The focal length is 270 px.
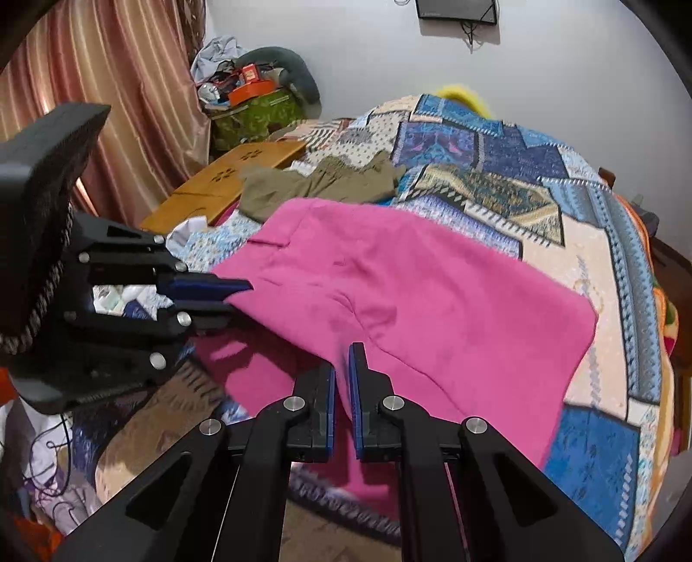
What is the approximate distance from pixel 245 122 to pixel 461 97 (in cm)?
121.8

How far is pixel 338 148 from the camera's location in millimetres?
594

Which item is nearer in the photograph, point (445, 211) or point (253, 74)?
point (445, 211)

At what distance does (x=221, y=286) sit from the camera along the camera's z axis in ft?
0.474

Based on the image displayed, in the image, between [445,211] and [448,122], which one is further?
[448,122]

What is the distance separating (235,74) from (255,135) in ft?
1.771

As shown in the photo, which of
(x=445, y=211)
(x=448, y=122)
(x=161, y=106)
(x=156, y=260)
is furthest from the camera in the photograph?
(x=161, y=106)

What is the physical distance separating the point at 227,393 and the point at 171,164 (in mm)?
1708

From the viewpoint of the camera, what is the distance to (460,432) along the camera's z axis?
65 millimetres

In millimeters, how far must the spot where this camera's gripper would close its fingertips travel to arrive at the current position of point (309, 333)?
21

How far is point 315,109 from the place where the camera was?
4.902ft

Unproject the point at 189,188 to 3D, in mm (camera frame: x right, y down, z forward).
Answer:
(-467, -306, 704)

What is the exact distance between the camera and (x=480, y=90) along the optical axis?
95.2cm

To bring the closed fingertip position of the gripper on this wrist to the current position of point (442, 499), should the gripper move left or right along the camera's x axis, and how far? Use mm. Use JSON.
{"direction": "right", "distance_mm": 22}

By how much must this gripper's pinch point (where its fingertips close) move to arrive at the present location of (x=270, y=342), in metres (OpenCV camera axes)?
(-0.043, -0.001, 0.032)

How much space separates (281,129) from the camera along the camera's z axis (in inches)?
39.43

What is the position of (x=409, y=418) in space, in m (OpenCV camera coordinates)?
(0.021, 0.039, 0.070)

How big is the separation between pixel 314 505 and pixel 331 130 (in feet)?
3.562

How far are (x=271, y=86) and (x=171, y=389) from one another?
1685 millimetres

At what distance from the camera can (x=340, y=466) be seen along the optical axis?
115 mm

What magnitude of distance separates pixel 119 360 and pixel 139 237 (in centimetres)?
8.8

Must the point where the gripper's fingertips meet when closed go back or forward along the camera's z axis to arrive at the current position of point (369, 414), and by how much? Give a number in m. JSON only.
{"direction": "back", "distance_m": 0.052}

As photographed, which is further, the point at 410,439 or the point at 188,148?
the point at 188,148

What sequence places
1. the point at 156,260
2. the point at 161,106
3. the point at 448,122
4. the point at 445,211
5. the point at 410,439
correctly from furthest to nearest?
the point at 161,106
the point at 448,122
the point at 445,211
the point at 156,260
the point at 410,439

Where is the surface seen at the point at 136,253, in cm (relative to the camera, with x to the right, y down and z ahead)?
(-11.9, -1.9, 12.4)

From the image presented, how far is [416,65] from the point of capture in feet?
3.313

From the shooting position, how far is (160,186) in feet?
4.179
